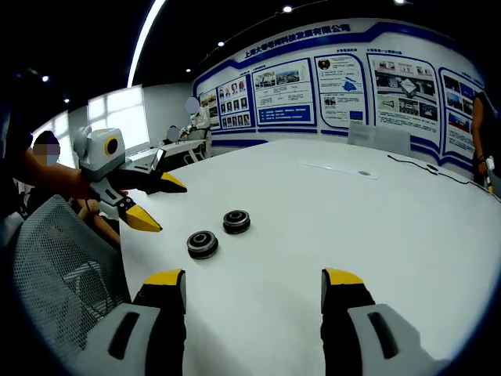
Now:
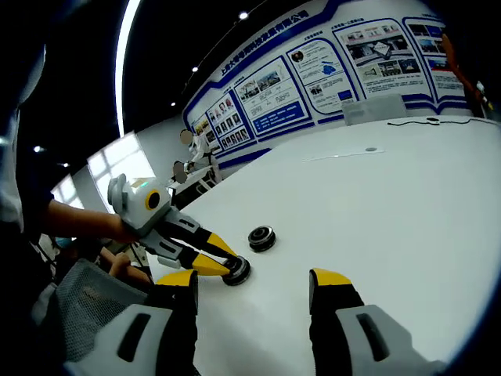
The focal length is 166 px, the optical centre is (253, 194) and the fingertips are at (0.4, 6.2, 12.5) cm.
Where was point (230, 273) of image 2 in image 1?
[198, 246]
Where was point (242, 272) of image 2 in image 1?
[209, 248]
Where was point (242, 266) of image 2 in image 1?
[210, 242]
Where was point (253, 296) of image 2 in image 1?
[215, 274]
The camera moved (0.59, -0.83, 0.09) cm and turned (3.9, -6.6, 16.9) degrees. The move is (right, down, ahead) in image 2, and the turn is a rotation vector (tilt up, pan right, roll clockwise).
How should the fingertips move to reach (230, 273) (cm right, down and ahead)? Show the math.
Match in image 1: (198, 246)
Lens distortion: small
Without the rotation = (198, 246) rotated by (-3.9, 6.6, -16.9) degrees = (236, 268)
Parallax in x = 236 - 230 = 6 px, too small to triangulate
Depth ≈ 19.8 cm
Right of the camera ≈ -3.0 cm
Down from the camera ≈ 10.4 cm
From the fingertips = (right, down, depth) - fingertips = (-3.0, 10.4, 19.8) - (0.4, 6.2, 12.5) = (-3.4, 4.2, 7.3) cm
Would the fingertips close on that exact spot? no
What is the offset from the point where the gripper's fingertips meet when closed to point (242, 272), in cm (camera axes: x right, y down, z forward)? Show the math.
Match in image 1: (209, 248)
Lens distortion: small
Without the rotation = (209, 248) rotated by (-3.9, 6.6, -16.9) degrees = (247, 267)
Parallax in x = 247 - 242 = 5 px, too small to triangulate
Depth ≈ 19.9 cm
Right of the camera ≈ -1.4 cm
Down from the camera ≈ 10.2 cm
From the fingertips = (right, down, depth) - fingertips = (-1.4, 10.2, 19.9) - (0.4, 6.2, 12.5) = (-1.8, 4.0, 7.4) cm
Would the fingertips close on that exact spot? no
